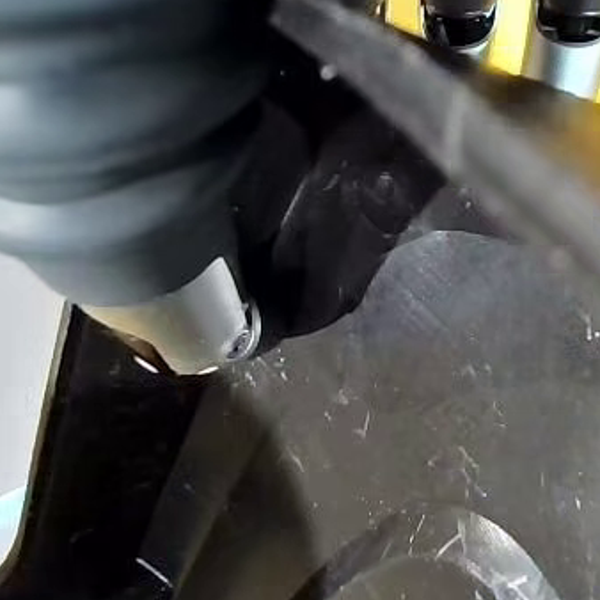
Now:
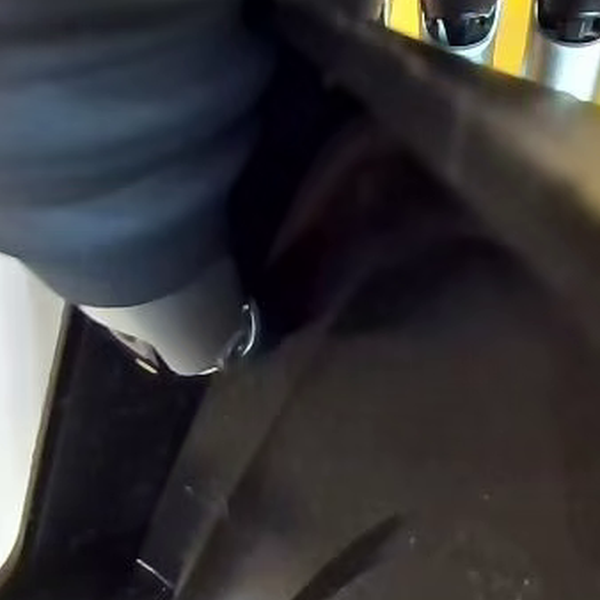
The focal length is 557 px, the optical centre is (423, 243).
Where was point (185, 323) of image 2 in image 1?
on the gripper
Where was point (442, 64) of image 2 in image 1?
on the gripper
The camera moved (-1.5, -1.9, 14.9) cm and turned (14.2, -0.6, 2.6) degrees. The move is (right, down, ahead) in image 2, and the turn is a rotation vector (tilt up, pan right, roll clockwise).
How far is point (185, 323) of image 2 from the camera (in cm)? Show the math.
In image 1: it moves with the camera, so can't triangulate
Depth by eye ~ 8.4 cm
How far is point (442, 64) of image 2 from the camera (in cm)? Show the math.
In image 1: it moves with the camera, so can't triangulate
Depth by eye ~ 7.5 cm
